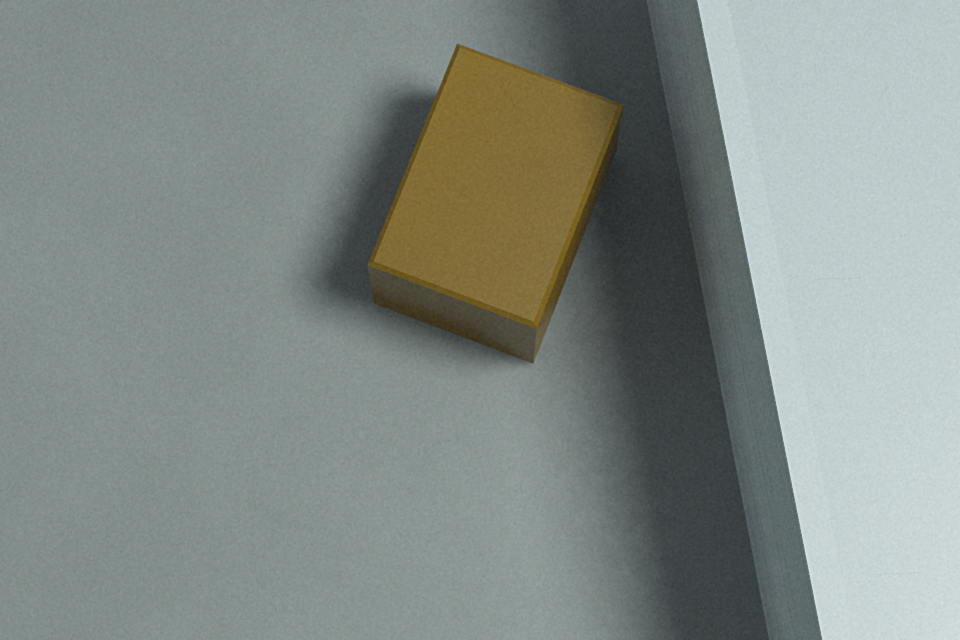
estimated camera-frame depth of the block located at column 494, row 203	53.3 centimeters
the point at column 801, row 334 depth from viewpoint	56.0 centimeters
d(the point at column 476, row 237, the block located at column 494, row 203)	0.7 centimeters
